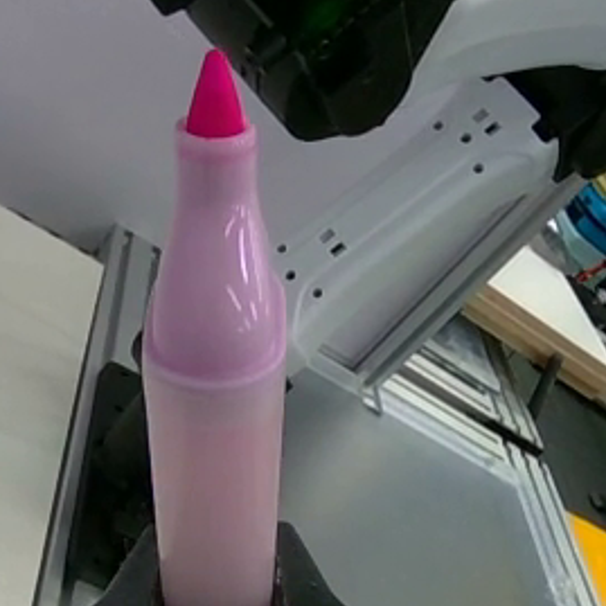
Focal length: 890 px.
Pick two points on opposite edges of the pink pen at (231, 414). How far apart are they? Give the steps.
Physical span ≈ 1.4 cm
Endpoints: (147, 414), (282, 414)
Span in the image = 282 - 147 = 135 px
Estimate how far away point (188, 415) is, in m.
0.09
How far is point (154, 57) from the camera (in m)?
0.71
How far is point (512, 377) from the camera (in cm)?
119.0
